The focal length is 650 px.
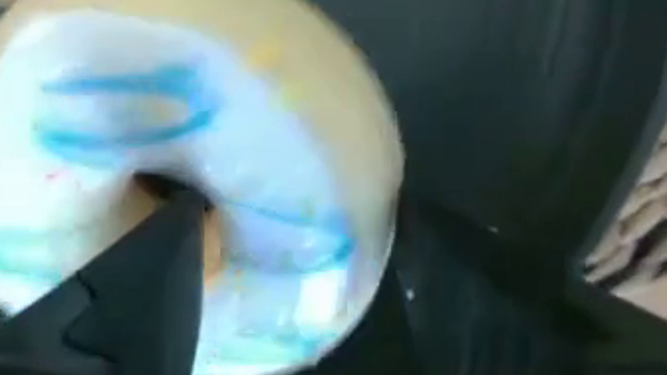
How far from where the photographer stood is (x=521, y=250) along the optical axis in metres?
0.086

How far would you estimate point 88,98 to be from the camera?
0.292 ft

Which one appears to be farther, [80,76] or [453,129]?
[453,129]

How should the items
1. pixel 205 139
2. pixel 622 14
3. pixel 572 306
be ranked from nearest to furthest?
pixel 572 306
pixel 205 139
pixel 622 14

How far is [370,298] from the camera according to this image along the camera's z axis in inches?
4.28

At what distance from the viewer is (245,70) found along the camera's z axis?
89mm

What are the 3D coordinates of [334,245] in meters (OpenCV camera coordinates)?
(0.000, 0.009, 0.101)

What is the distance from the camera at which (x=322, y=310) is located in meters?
0.105

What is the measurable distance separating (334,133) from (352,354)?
0.061 meters

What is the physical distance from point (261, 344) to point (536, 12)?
8.8 centimetres

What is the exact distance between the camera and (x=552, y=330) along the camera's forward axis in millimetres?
70

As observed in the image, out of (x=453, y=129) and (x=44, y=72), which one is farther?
(x=453, y=129)

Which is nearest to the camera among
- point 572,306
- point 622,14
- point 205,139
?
point 572,306

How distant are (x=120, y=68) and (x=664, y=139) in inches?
4.77

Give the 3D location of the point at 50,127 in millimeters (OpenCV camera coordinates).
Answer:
(-42, -9, 91)

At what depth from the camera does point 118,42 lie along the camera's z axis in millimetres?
87

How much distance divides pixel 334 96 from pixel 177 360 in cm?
4.3

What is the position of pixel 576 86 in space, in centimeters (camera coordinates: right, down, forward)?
(5.0, -2.1, 13.8)

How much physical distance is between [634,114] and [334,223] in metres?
0.070

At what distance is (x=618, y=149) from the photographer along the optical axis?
13.6 cm

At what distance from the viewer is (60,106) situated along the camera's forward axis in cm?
8.9

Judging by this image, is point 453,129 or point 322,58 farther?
point 453,129
